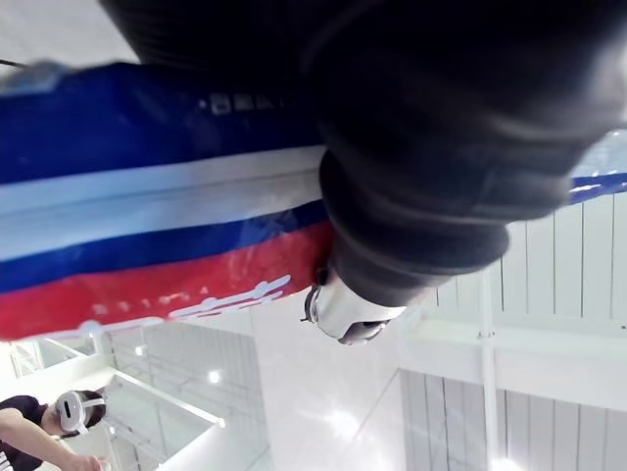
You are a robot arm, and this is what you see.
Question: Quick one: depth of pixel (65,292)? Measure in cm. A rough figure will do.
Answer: I'd say 8 centimeters.

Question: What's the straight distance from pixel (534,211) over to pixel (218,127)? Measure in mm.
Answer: About 82 millimeters apart.

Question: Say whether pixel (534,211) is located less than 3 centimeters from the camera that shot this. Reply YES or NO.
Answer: NO.

